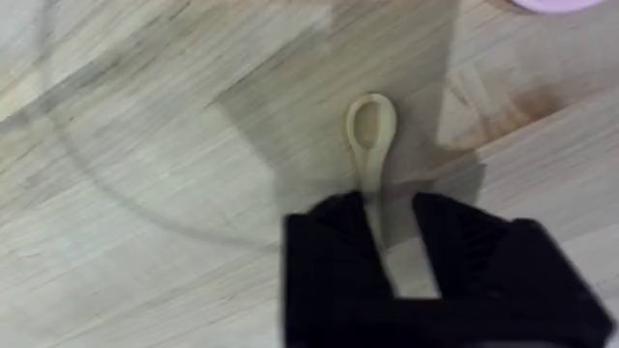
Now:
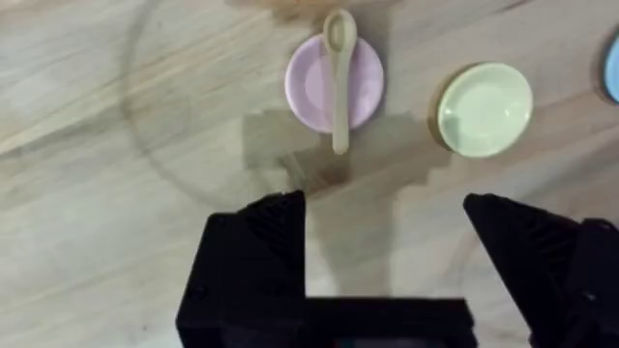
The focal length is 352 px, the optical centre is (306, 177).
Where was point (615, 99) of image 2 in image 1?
out of view
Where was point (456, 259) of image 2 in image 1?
out of view
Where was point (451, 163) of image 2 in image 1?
out of view
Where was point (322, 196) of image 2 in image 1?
[515, 140]
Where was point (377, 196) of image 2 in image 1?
[614, 130]
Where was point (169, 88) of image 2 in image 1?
out of view
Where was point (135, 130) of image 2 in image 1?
[198, 59]
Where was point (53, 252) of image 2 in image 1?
[104, 267]
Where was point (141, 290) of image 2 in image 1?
[233, 305]
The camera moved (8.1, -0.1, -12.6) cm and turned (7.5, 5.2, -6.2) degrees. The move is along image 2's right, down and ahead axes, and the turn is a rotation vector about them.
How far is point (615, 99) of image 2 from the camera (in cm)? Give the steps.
Match in image 1: out of view, so can't triangulate
Depth ≈ 29.9 cm
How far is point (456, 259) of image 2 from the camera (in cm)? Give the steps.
Match in image 1: out of view, so can't triangulate
Depth ≈ 36.0 cm
